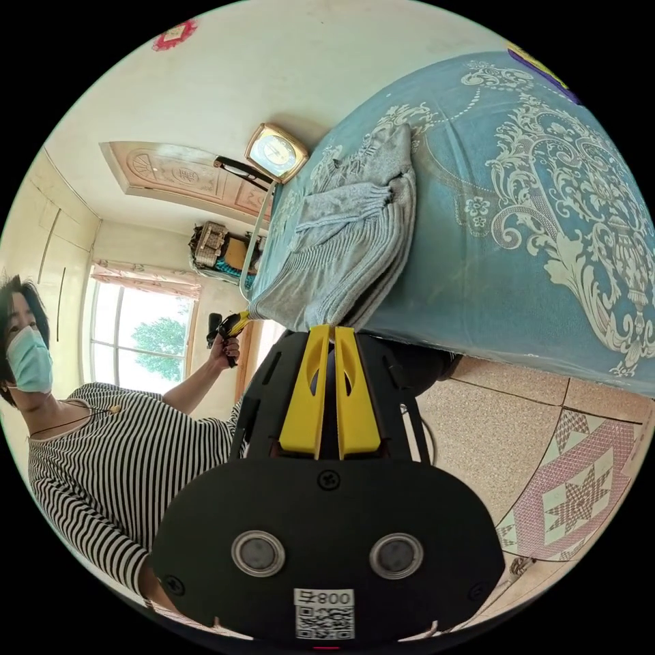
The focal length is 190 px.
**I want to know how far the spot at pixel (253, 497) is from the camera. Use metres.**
0.038

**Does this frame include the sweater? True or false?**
True.

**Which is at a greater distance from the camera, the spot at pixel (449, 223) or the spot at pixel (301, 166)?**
spot at pixel (301, 166)

